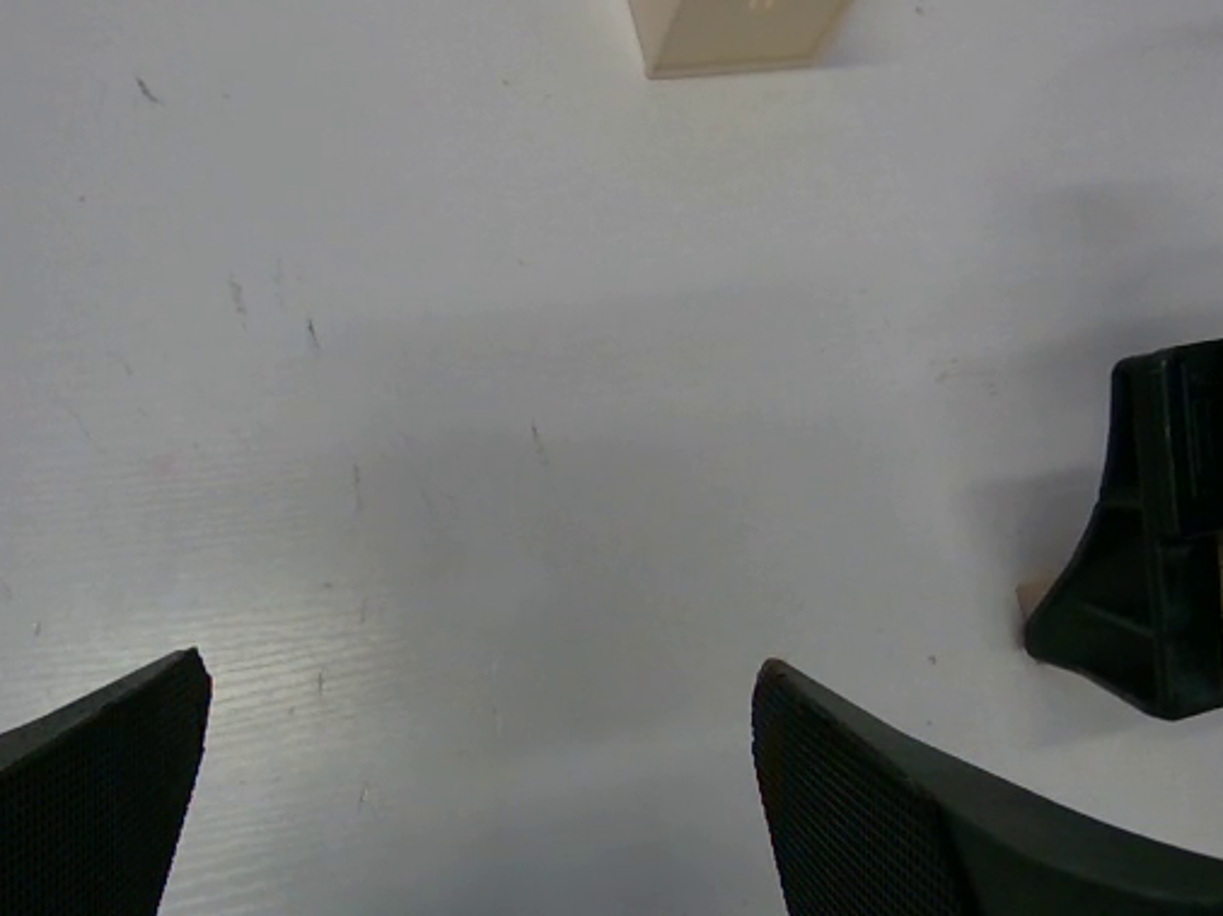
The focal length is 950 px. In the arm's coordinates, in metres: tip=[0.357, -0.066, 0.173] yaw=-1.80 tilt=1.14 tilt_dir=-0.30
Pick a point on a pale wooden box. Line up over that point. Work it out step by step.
Pale wooden box: at (704, 22)
Spot straight below the gripper: (424, 739)
Error right in the image ≈ 0.092 m
Error up in the image ≈ 0.260 m
Image right, in the arm's axes = (cos(yaw), sin(yaw)) = (cos(-1.80), sin(-1.80)) = (-0.227, -0.974)
Image up, in the arm's axes = (-sin(yaw), cos(yaw)) = (0.974, -0.227)
Move = error right × image right + error up × image up = 0.092 × (-0.227, -0.974) + 0.260 × (0.974, -0.227) = (0.232, -0.149) m
Goal = tip + move = (0.357, -0.066) + (0.232, -0.149) = (0.589, -0.215) m
Length of the move = √(0.232² + (-0.149)²) = 0.276 m
Lined up before the move (within 0.02 m)? 0.276 ≥ 0.02, so no
